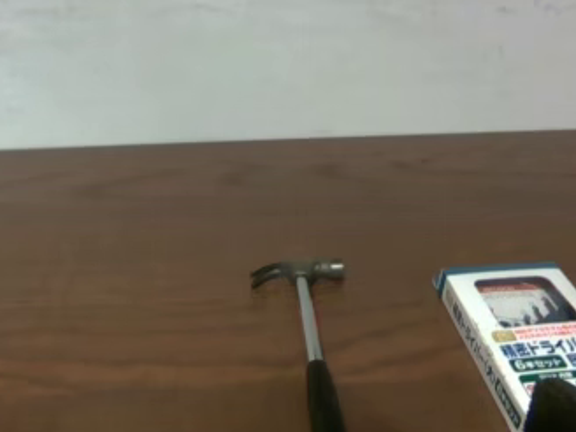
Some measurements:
Operator: Viewed in portrait after a clockwise quarter-turn, does the box seen at (536,334) lie toward the bottom or top?
Robot: bottom
Operator: If x were measured leftward from the right edge, which of the box seen at (536,334) and the image centre would have the higher x, the centre or the object?
Robot: the centre
